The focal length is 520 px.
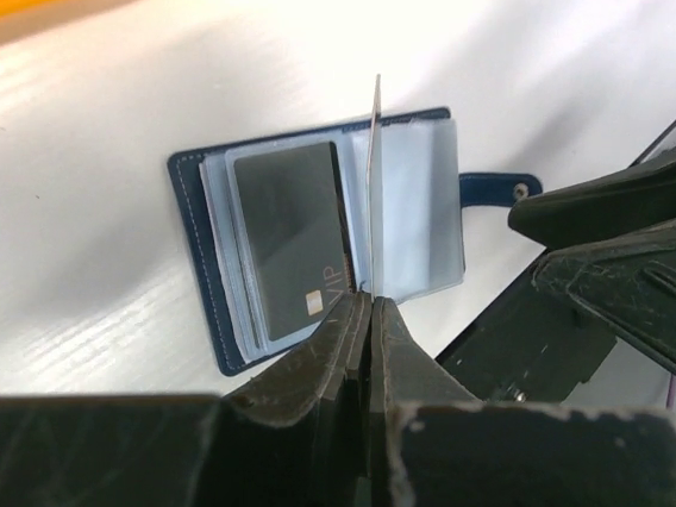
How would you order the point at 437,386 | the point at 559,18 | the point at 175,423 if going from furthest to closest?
the point at 559,18 > the point at 437,386 > the point at 175,423

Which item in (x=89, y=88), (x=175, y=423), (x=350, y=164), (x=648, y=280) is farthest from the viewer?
(x=350, y=164)

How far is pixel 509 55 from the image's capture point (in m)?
0.318

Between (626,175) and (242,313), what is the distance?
181mm

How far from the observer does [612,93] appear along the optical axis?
38.7 cm

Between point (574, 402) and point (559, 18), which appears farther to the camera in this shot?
point (574, 402)

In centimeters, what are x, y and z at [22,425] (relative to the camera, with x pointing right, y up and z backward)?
(-2.0, -1.1, -3.5)

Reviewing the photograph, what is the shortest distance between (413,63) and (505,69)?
77 millimetres

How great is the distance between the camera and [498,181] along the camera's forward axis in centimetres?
30.4

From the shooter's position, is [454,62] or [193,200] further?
[454,62]

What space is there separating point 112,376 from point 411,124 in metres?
0.188

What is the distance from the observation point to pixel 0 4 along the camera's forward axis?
0.522 ft

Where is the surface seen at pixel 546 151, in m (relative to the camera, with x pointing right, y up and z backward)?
(0.148, 0.072, -0.353)

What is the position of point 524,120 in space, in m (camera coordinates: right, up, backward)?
(0.125, 0.089, -0.335)

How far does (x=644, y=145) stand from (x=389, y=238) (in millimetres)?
297

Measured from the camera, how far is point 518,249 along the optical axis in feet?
1.161

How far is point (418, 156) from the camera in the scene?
0.283m

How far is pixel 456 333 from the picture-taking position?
13.07 inches

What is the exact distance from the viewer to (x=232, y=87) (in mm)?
228

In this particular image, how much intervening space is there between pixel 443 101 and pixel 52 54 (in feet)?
0.631

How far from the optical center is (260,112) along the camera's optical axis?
236 mm

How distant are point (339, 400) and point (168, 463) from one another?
0.048 meters

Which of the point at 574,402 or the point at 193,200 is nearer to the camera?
the point at 193,200
